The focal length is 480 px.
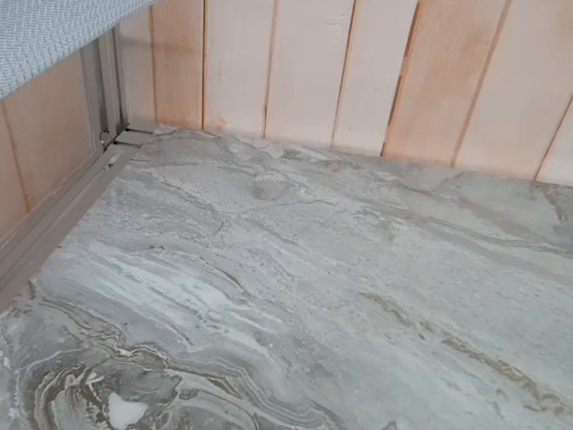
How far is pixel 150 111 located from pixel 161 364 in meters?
0.339

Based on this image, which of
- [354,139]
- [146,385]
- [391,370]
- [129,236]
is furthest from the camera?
[354,139]

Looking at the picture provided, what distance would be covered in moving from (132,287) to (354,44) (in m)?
0.297

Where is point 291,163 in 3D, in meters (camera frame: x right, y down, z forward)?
(-0.001, -0.041, 0.447)

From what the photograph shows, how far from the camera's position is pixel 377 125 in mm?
500

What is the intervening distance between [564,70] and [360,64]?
6.35 inches

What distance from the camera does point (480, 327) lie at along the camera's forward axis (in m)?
0.311

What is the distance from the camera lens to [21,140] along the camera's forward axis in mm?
400

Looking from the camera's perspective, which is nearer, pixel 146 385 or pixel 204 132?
pixel 146 385

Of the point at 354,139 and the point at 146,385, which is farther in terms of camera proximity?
the point at 354,139

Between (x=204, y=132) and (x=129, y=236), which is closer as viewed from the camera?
(x=129, y=236)

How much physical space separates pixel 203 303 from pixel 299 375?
0.243 feet

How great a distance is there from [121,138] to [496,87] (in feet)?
1.159

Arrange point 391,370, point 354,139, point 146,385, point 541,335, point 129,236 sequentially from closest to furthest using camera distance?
point 146,385 → point 391,370 → point 541,335 → point 129,236 → point 354,139

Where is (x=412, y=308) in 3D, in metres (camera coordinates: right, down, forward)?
(0.074, 0.056, 0.316)

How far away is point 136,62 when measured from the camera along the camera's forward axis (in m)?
0.505

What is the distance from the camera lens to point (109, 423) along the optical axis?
0.222 metres

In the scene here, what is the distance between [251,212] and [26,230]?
0.653 feet

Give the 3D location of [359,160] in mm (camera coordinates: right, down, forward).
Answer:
(60, -43, 462)

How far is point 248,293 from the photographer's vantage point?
0.308 meters

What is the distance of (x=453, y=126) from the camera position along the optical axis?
49.2 centimetres

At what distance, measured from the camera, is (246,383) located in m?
0.253

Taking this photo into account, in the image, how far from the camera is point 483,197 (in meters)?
0.430
